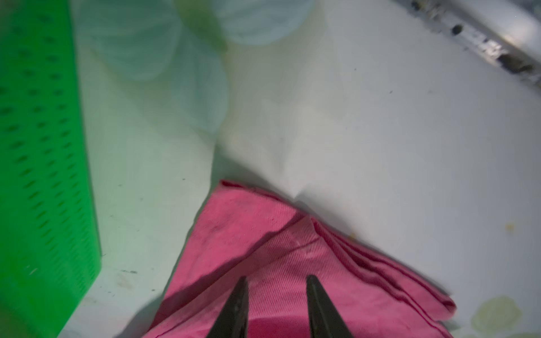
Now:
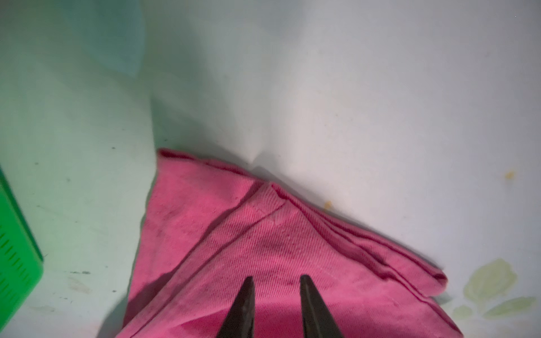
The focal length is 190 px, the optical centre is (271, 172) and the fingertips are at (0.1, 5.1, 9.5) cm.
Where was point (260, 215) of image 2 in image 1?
[297, 243]
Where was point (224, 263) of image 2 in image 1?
[259, 281]
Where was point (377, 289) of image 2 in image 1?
[392, 310]
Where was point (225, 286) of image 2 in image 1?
[257, 302]
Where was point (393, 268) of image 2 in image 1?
[405, 292]
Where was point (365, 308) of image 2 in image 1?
[379, 327]
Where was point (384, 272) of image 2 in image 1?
[398, 295]
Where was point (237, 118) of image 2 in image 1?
[286, 164]
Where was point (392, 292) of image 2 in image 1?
[405, 316]
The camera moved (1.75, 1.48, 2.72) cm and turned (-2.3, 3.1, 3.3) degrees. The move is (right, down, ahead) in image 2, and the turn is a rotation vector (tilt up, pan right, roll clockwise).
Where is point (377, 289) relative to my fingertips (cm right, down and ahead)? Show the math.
In image 1: (392, 310)
Lens distortion: small
Without the rotation = (392, 310) rotated by (2.3, -3.1, -3.3) degrees = (382, 288)
Shift in x = 382 - 377 = 5 px, too small to triangulate
Depth ≈ 14.0 cm
Right of the camera ≈ 7.9 cm
Down from the camera ≈ 8.0 cm
Offset = (right, down, depth) - fingertips = (7.9, 8.0, 14.0) - (0.1, 5.1, 9.5) = (7.8, 2.9, 4.5) cm
Would closing now pinch that exact spot? no
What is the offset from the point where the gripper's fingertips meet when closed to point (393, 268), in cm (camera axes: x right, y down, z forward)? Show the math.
In image 1: (405, 292)
Lens distortion: small
Without the rotation = (405, 292) rotated by (2.3, -3.1, -3.3) degrees = (393, 270)
Shift in y = 270 - 268 = 2 px, too small to triangulate
Depth ≈ 13.6 cm
Right of the camera ≈ 8.8 cm
Down from the camera ≈ 6.4 cm
Offset = (right, down, depth) - fingertips = (8.8, 6.4, 13.6) - (0.1, 5.1, 9.5) = (8.7, 1.3, 4.1) cm
Would closing now pinch that exact spot? no
